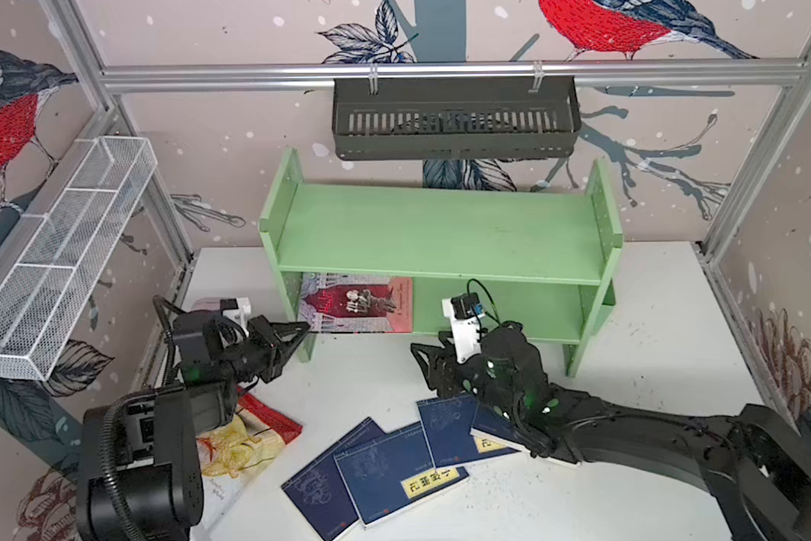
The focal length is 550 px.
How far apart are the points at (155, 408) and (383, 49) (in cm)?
70.0
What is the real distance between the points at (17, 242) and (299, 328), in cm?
40.4
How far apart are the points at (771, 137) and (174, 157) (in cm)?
113.0
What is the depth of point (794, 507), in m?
0.471
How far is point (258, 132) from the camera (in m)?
1.057
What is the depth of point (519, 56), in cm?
95.6
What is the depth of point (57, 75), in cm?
86.9
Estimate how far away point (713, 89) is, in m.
0.984
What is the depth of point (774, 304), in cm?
105.3
